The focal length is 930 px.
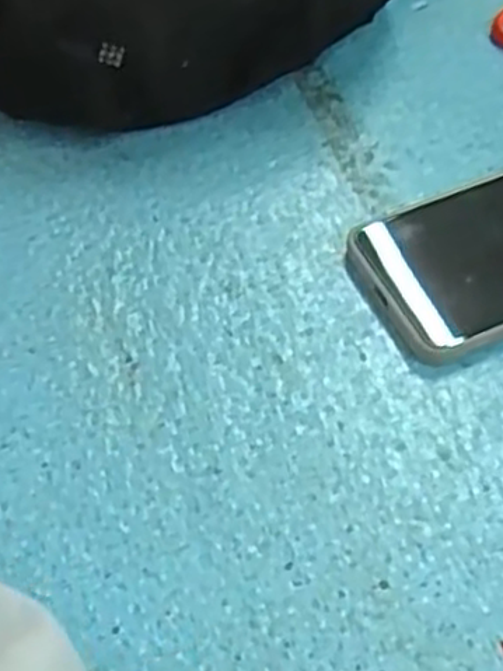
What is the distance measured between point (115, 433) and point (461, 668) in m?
0.153

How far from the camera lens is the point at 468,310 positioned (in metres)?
0.391

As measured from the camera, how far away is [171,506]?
354 mm

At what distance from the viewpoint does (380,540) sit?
34.6 centimetres

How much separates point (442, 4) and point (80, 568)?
14.87 inches

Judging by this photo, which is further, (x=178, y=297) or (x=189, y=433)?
(x=178, y=297)

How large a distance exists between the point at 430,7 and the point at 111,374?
29.9 cm

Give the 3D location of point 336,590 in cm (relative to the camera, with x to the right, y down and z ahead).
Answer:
(3.0, 9.0, 33.5)

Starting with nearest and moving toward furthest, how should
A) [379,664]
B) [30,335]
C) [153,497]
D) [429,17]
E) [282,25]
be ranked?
[379,664], [153,497], [30,335], [282,25], [429,17]

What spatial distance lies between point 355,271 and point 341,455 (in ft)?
0.295

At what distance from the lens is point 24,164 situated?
1.502 feet

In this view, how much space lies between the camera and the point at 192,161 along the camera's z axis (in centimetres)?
46.0

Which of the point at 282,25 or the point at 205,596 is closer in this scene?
the point at 205,596

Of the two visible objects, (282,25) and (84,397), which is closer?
(84,397)

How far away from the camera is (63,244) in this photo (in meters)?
0.427

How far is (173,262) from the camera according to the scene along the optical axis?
42.4 centimetres

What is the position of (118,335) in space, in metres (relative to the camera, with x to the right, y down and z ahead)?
(-0.057, 0.000, 0.399)

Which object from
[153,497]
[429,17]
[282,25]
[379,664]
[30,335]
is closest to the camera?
[379,664]

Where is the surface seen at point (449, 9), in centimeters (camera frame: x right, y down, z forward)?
(11.5, -19.0, 53.2)

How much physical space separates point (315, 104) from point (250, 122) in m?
0.037

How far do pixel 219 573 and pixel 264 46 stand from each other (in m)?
0.256

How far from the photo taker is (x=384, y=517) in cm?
35.1

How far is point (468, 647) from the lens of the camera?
0.323 m
